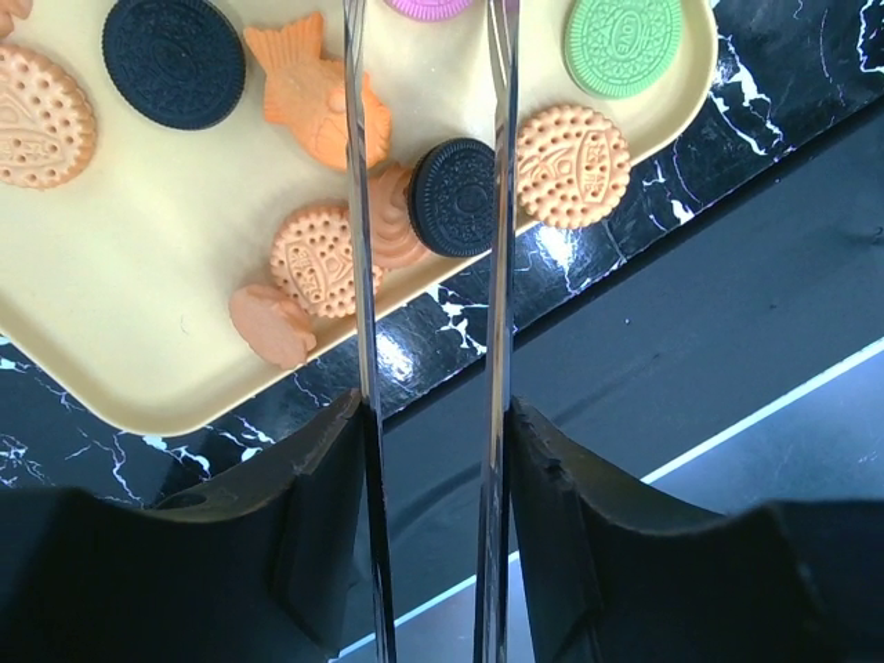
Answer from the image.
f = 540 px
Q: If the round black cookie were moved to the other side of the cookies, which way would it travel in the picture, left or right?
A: left
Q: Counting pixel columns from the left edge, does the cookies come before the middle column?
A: yes
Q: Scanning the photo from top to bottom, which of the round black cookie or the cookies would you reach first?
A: the cookies
